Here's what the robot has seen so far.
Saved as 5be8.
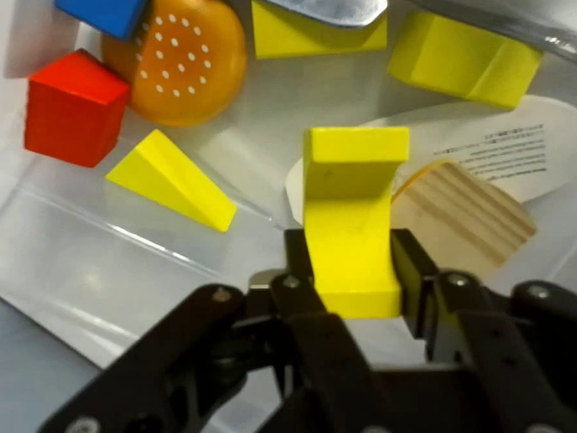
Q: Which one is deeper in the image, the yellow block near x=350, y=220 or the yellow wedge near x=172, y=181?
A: the yellow wedge
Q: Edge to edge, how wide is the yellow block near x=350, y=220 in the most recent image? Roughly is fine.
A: 31 millimetres
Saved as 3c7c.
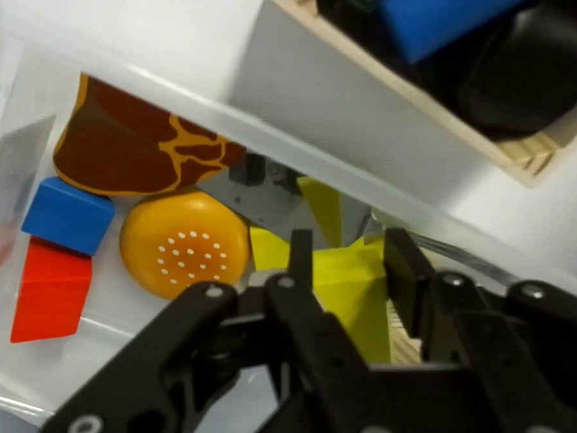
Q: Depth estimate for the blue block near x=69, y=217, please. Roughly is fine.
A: 230 millimetres
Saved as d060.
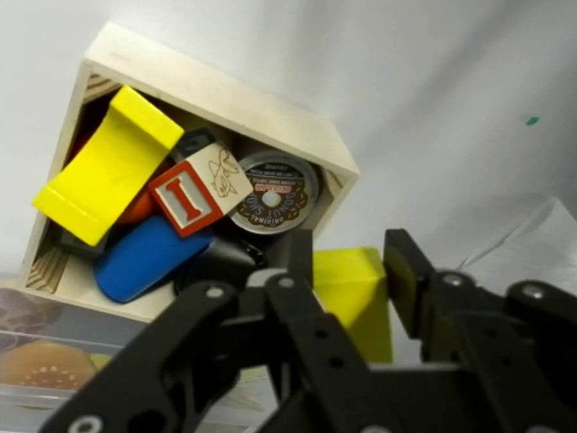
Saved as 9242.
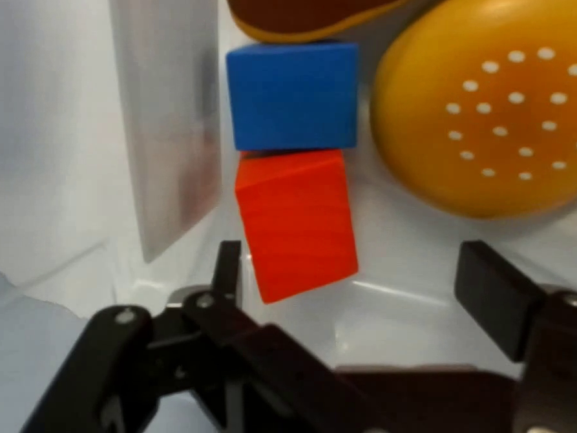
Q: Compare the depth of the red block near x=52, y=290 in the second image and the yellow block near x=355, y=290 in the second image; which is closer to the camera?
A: the yellow block
